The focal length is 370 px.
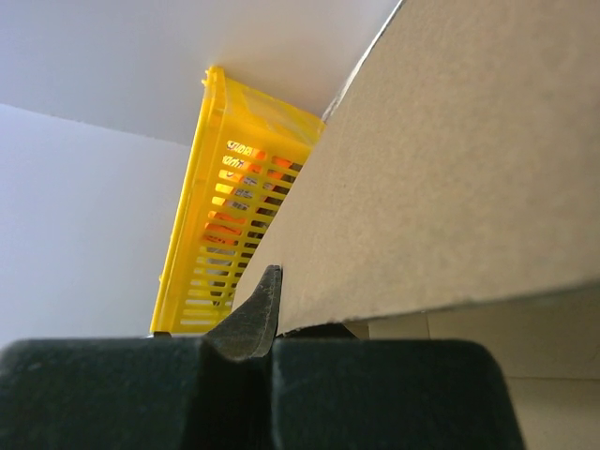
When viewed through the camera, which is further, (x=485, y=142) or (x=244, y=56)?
(x=244, y=56)

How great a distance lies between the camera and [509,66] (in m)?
0.063

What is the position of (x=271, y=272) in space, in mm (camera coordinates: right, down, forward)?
(-11, 17, 135)

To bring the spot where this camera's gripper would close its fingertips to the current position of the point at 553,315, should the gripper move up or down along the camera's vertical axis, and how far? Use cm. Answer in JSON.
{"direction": "down", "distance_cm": 3.8}

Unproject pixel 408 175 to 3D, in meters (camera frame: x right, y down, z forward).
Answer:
(0.023, -0.011, 0.082)

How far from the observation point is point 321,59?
0.663 metres

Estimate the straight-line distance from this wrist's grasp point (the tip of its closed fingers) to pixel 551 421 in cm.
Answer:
20.6

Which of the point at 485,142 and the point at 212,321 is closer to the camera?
the point at 485,142

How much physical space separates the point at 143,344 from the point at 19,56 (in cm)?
84.8

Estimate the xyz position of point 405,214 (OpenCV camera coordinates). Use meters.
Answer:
(0.021, -0.003, 0.077)

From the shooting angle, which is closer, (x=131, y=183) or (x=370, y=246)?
(x=370, y=246)

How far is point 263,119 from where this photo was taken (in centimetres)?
44.0

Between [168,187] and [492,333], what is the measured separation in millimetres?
751

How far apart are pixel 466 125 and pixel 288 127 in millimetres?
424

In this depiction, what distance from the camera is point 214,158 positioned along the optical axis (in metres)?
0.370

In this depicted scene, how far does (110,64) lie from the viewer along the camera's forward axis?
0.671 m

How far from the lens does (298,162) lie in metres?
0.410

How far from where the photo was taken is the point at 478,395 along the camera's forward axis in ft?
0.100

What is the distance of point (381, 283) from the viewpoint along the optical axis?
0.076m

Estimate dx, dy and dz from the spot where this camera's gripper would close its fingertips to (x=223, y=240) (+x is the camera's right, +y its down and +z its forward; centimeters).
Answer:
(-8.5, -0.4, 27.5)

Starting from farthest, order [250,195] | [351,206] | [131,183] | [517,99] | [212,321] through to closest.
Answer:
[131,183] → [212,321] → [250,195] → [351,206] → [517,99]

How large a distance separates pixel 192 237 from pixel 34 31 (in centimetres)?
50.9

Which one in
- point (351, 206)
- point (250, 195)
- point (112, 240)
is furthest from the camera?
point (112, 240)

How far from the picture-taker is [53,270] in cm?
70.5

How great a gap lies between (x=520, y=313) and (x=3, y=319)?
31.47 inches

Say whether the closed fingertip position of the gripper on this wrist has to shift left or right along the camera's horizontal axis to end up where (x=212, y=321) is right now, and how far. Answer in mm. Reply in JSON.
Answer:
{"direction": "left", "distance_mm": 113}
